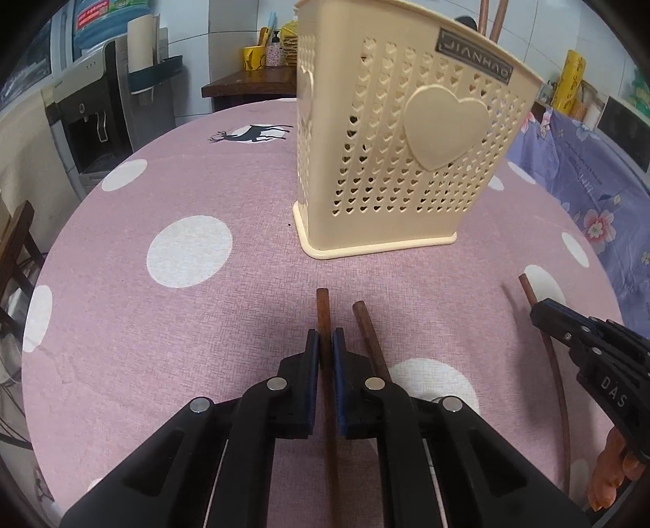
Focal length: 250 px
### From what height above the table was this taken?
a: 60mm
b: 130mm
b

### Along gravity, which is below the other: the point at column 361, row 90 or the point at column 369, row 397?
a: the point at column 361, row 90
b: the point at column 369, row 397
b

